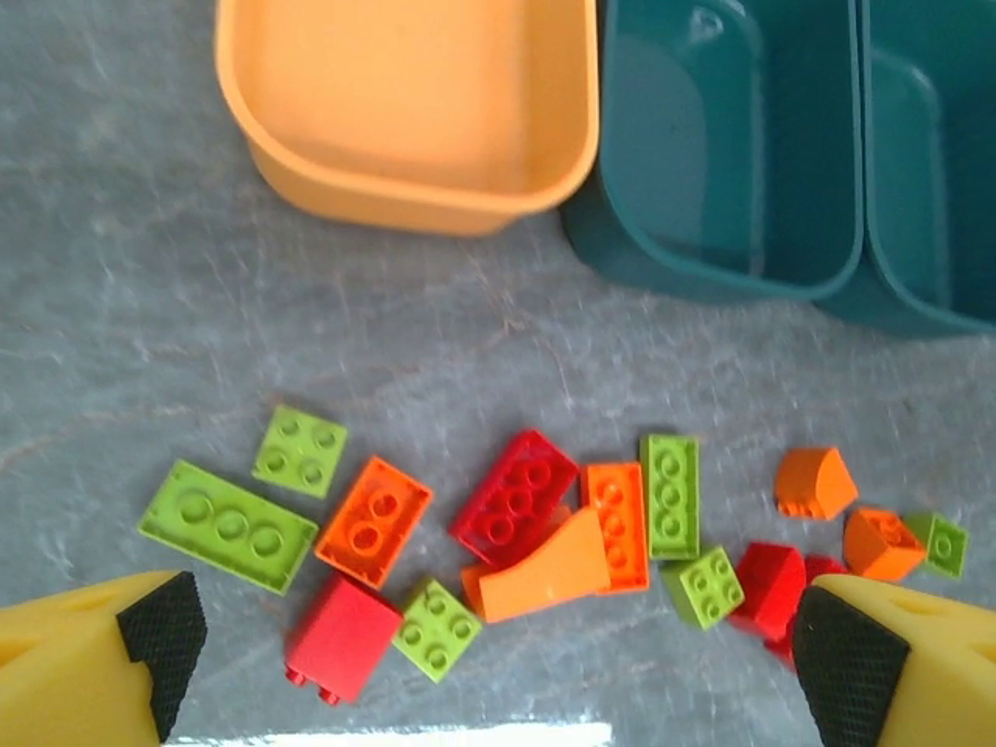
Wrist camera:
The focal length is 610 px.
Q1. How far must the jaws travel forward to reach the level of the lime green brick seen at <302, 444> (inches)?
A1. 6.0 inches

Q2. how far forward must the claw go to be level with the light orange tub seen at <420, 115>
Report lengths in inches.
A2. 11.0 inches

Q3. Which side would I find the light orange tub seen at <420, 115> on relative to my fingers, left or right?
A3. Left

Q4. left or right for the lime green brick seen at <302, 444>
A4. Left

